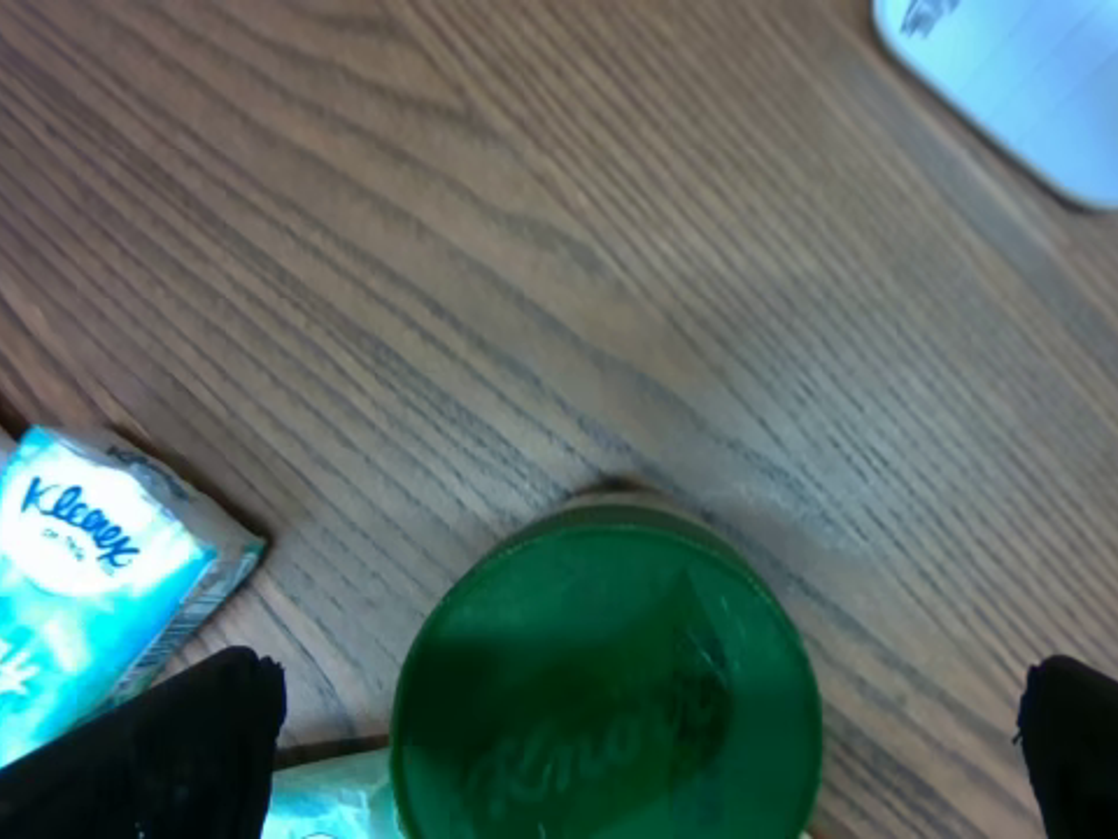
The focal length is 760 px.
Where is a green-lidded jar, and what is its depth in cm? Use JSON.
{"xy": [609, 711], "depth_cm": 11.3}
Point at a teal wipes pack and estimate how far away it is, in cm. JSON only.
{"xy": [96, 558], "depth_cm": 16.5}
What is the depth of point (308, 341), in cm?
19.7
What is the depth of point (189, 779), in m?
0.078
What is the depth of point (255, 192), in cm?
19.9
